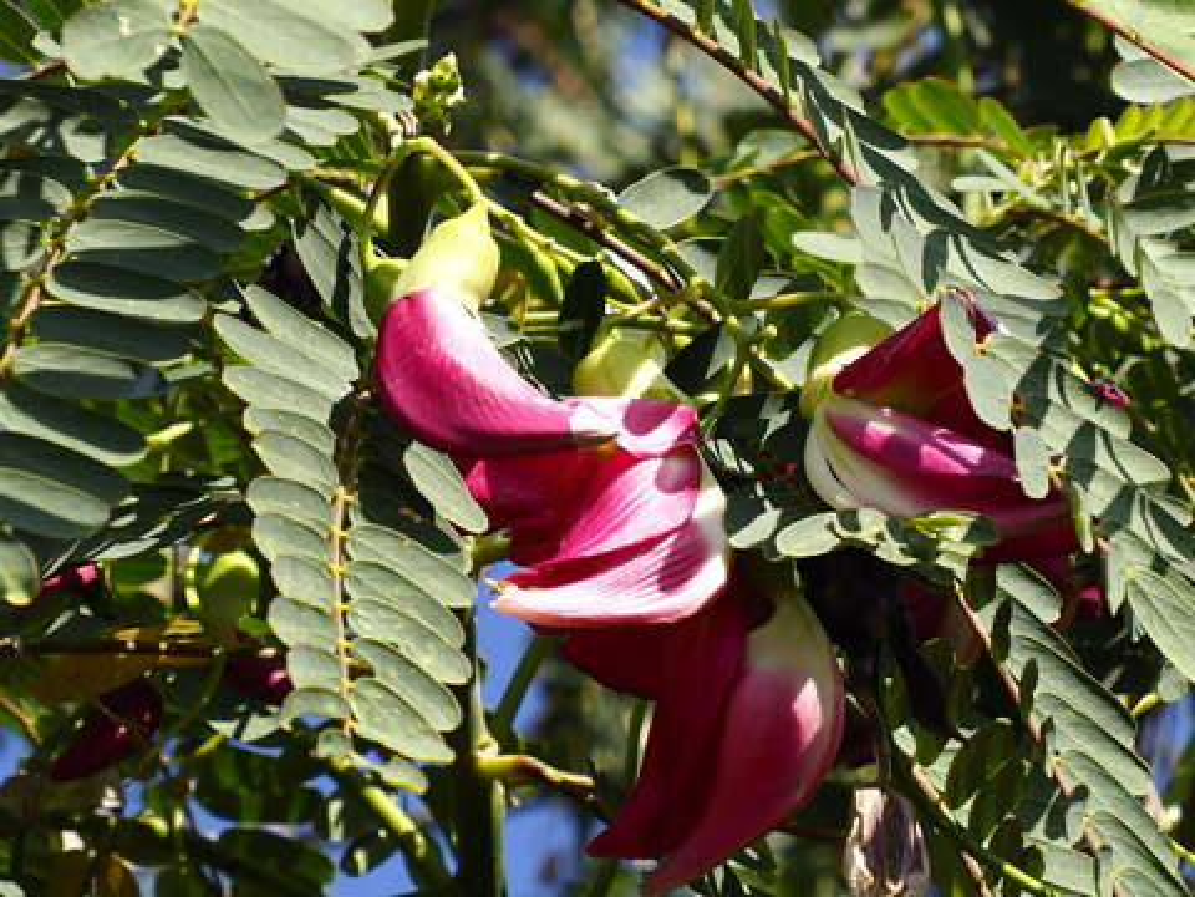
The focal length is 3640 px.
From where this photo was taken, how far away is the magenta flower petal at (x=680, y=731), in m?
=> Seen from the camera, the magenta flower petal at (x=680, y=731) lies at a depth of 0.653m.
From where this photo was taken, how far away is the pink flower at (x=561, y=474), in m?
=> Seen from the camera, the pink flower at (x=561, y=474) lies at a depth of 0.662m.
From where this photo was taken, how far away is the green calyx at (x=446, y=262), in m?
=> Seen from the camera, the green calyx at (x=446, y=262) lies at a depth of 0.676m.
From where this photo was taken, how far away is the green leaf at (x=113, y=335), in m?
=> Seen from the camera, the green leaf at (x=113, y=335) lies at a depth of 0.658m.
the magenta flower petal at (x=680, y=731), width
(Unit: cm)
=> Side to side, the width of the magenta flower petal at (x=680, y=731) is about 3.1cm.
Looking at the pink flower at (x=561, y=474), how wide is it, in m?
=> The true width of the pink flower at (x=561, y=474) is 0.044m.
